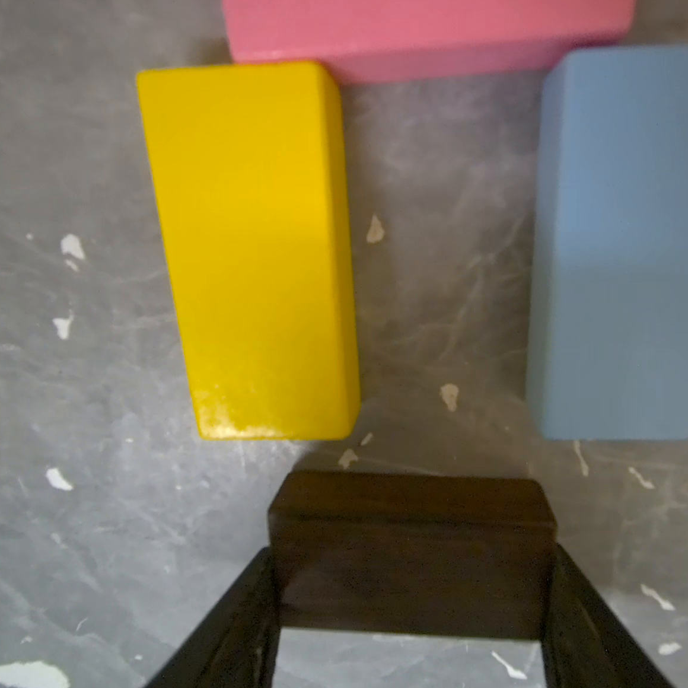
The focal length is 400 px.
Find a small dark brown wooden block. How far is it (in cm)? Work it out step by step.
Location: (396, 552)
Opposite edges: (272, 549), (554, 560)
Span in pixels = √((554 - 272)² + (560 - 549)²) = 282 px
Physical span ≈ 5.7 cm
Depth = focal length × physical span / span in pixels = 400 × 5.7 / 282 = 8.1 cm
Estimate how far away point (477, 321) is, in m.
0.09
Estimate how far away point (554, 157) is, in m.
0.07
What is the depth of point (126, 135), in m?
0.08
